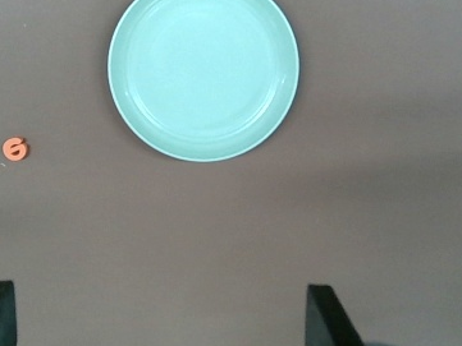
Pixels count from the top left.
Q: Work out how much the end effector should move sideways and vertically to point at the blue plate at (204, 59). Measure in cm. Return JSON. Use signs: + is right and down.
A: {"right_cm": 2.1, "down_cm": -7.7}
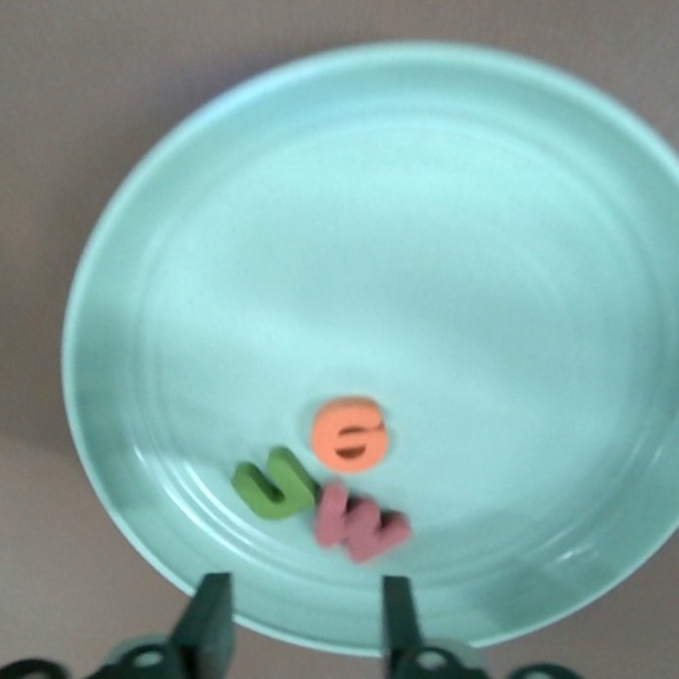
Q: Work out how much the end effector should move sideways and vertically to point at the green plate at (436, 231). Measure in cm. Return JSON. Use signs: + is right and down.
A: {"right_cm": 3.6, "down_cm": -10.2}
